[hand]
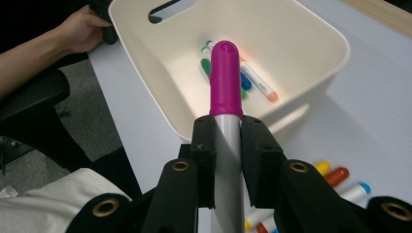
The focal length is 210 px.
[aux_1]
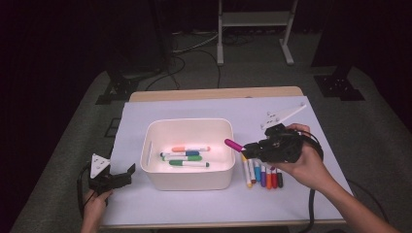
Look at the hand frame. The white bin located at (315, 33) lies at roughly 22.1 centimeters from the camera.
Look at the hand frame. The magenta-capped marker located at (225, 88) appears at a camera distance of 11.9 centimeters.
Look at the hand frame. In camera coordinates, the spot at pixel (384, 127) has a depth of 29.3 centimeters.
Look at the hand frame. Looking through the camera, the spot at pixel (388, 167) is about 26.8 centimeters away.
